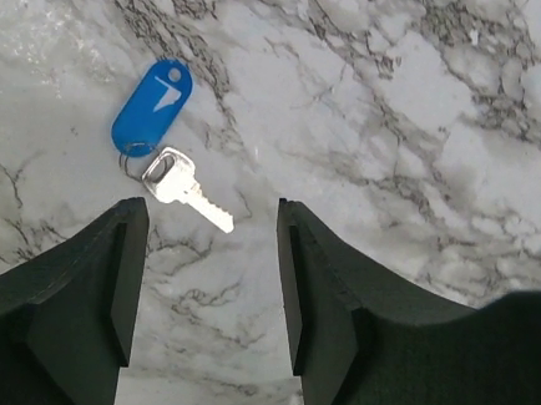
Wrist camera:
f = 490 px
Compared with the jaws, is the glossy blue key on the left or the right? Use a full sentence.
Aligning the TCP with the glossy blue key requires a shift to the left.
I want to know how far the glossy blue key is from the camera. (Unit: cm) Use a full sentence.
The glossy blue key is at a depth of 21.9 centimeters.
